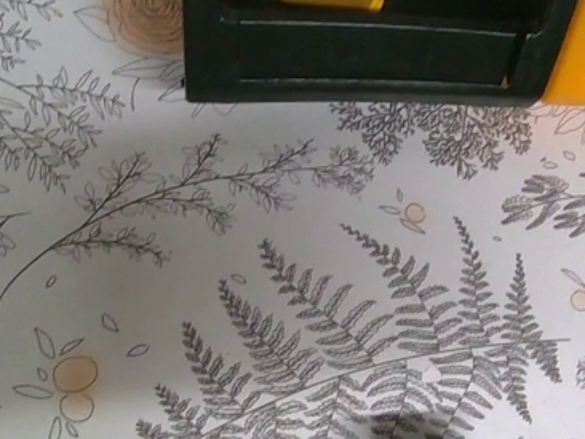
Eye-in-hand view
What is the depth value of the point at (293,415), in cm?
=> 20.2 centimetres
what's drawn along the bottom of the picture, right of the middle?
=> a big fern leaf
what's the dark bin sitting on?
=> a white surface with a plant print
Which of these is closer to the viewer: the point at (456,133) or the black bin at (366,34)?
=> The black bin at (366,34)
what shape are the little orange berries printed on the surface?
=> they're round.
camera to the table cover at (302,265) distance pls
Give it in cm.
=> 21.4 centimetres
